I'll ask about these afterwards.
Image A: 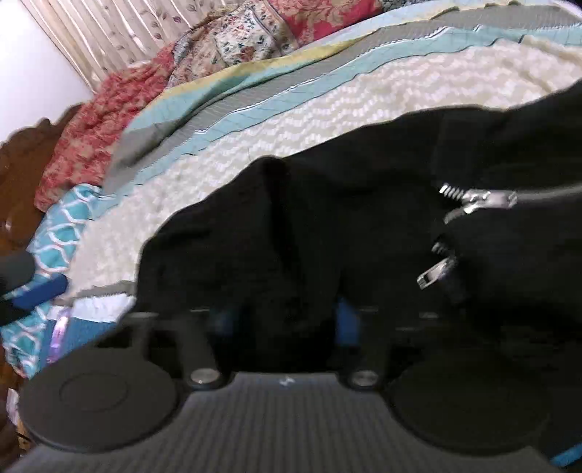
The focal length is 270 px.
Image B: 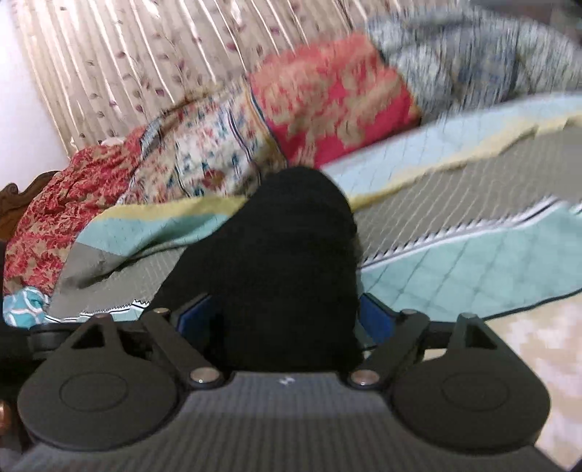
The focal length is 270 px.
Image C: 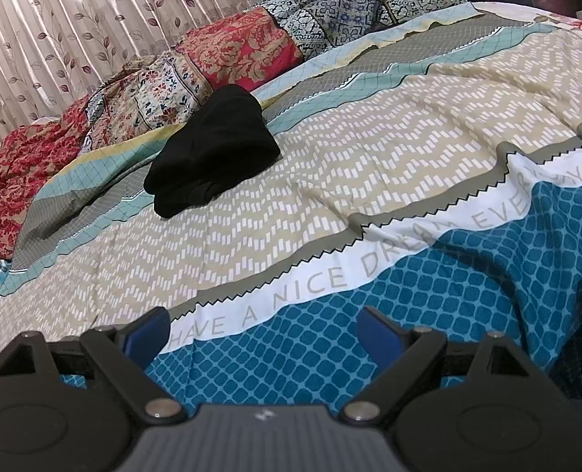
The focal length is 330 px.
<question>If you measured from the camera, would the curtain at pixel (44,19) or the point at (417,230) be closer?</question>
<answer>the point at (417,230)</answer>
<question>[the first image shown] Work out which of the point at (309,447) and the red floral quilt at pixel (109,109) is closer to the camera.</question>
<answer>the point at (309,447)</answer>
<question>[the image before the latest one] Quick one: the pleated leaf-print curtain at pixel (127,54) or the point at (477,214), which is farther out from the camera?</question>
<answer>the pleated leaf-print curtain at pixel (127,54)</answer>
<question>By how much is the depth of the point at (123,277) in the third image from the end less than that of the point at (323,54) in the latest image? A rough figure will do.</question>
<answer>34 cm</answer>
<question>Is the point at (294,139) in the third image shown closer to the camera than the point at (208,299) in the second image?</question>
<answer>no</answer>
